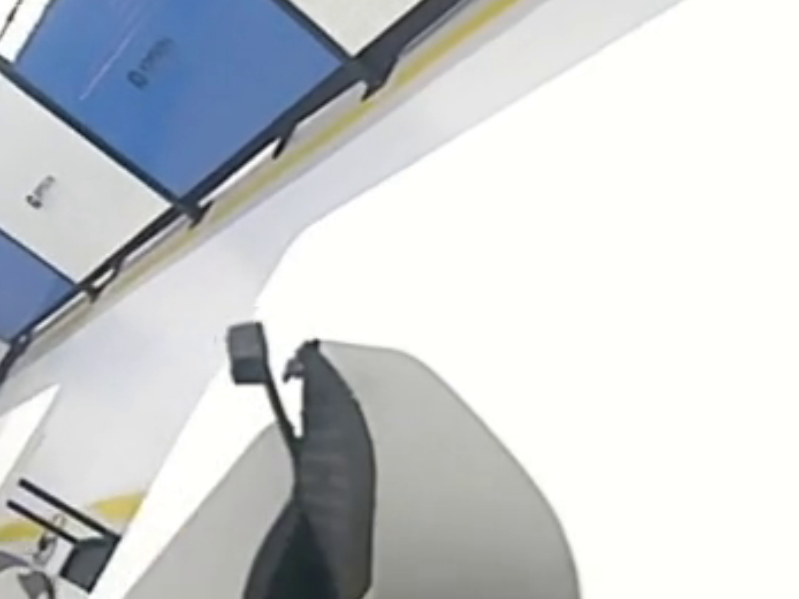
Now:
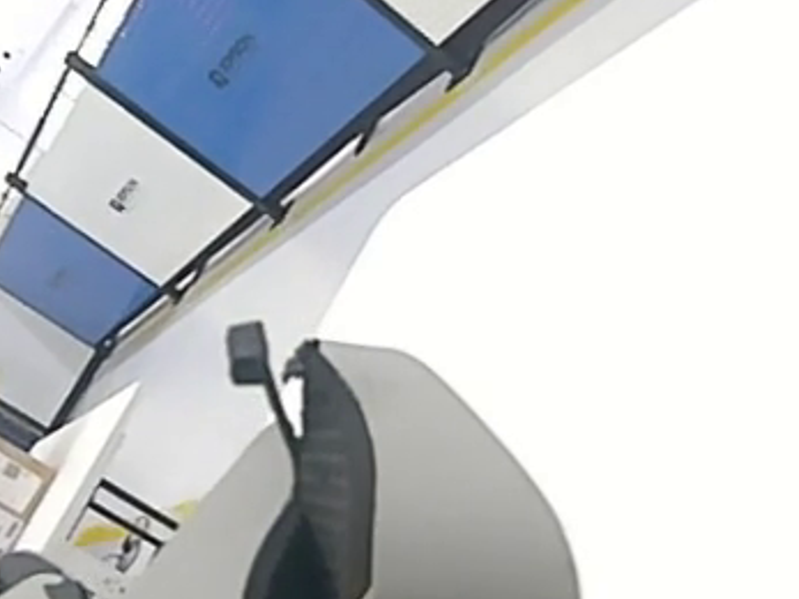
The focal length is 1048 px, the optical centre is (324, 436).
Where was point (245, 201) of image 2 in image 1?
[164, 201]
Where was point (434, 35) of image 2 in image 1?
[349, 47]
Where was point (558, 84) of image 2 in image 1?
[465, 98]
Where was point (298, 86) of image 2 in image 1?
[217, 90]
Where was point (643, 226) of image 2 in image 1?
[519, 287]
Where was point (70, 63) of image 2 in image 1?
out of view
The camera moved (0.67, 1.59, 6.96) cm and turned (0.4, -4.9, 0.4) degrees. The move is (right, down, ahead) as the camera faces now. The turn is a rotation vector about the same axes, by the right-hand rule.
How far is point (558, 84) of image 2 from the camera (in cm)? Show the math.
Match in image 1: (465, 98)
Lens distortion: small
With the camera's turn undone = (465, 98) rotated by (-0.4, 4.9, -0.4) degrees = (555, 100)
Disparity in y = 100 - 84 = 16 px
Pixels from centre = 100 - 436 = -336 px
Depth = (focal length * move down - pixels from centre * move ahead) / disparity = (1048 * 1.59 - (-336) * 6.96) / 16 = (1666.32 - (-2338.56)) / 16 = 4004.88 / 16 = 250.3 cm
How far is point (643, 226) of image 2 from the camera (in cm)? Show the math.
Match in image 1: (519, 287)
Lens distortion: small
With the camera's turn undone = (519, 287) rotated by (-0.4, 4.9, -0.4) degrees = (612, 290)
Disparity in y = 290 - 226 = 64 px
Pixels from centre = 290 - 436 = -146 px
Depth = (focal length * move down - pixels from centre * move ahead) / disparity = (1048 * 1.59 - (-146) * 6.96) / 64 = (1666.32 - (-1016.16)) / 64 = 2682.48 / 64 = 41.9 cm
